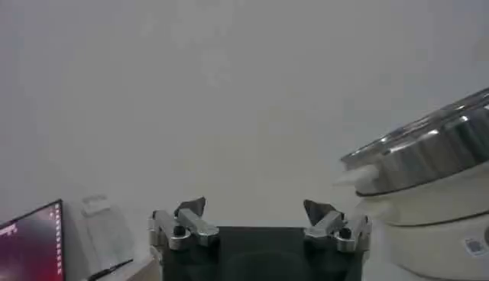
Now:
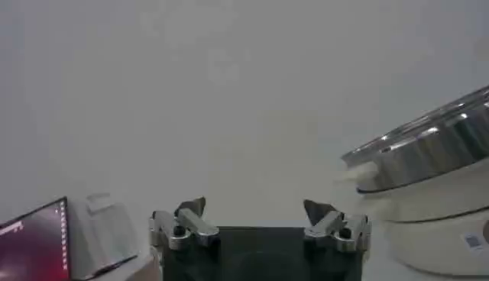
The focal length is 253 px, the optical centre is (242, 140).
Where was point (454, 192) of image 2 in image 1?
[455, 196]
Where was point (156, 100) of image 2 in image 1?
[153, 101]
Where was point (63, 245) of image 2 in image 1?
[58, 248]
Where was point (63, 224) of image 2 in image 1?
[57, 227]
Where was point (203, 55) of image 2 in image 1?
[201, 56]
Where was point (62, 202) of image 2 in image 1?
[57, 205]
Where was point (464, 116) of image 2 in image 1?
[465, 119]
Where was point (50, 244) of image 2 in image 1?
[44, 248]
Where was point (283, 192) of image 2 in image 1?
[282, 195]
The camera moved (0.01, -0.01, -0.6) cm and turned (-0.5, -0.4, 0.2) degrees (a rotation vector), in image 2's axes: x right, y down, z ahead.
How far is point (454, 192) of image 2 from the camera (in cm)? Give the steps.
Match in image 1: (455, 196)
Lens distortion: small
Without the rotation = (455, 196) rotated by (0.5, 0.4, -0.2) degrees = (458, 193)
Shift in x = 458 - 454 = 4 px, too small to triangulate
Depth: about 34.1 cm
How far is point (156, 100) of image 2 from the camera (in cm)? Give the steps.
Match in image 1: (153, 101)
Lens distortion: small
Without the rotation = (153, 101) rotated by (0.5, 0.4, -0.2) degrees = (155, 99)
Shift in x = 155 - 156 = -1 px, too small to triangulate
Depth: about 70.9 cm
